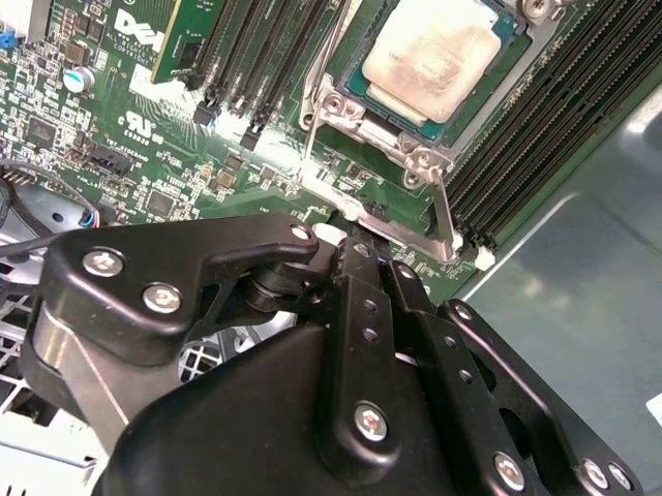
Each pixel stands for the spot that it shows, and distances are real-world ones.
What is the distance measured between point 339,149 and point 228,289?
0.11 m

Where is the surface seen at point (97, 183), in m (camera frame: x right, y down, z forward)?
(-0.112, -0.030, 0.198)

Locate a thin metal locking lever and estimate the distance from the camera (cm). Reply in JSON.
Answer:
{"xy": [445, 212], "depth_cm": 18.9}

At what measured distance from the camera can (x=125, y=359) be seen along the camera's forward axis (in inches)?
2.63

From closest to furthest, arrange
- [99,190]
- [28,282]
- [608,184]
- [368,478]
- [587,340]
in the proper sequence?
[368,478] → [587,340] → [608,184] → [99,190] → [28,282]

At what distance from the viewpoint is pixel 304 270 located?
11.2 cm

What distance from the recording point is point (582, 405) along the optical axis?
5.61 inches

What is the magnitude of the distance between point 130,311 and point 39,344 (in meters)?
0.02

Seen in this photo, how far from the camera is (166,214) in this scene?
0.21 meters

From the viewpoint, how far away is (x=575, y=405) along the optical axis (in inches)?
5.69

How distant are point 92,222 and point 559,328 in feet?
0.68

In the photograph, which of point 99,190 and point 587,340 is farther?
point 99,190

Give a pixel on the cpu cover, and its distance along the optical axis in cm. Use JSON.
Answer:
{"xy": [372, 126], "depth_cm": 17.6}

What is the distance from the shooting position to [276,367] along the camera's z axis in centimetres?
7.2

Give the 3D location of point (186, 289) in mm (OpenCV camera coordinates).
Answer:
(-26, 8, 74)

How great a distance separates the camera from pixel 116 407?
6.0cm

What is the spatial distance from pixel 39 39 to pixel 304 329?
164 mm

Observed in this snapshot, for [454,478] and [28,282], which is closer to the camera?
[454,478]

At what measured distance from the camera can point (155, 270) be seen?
0.07m
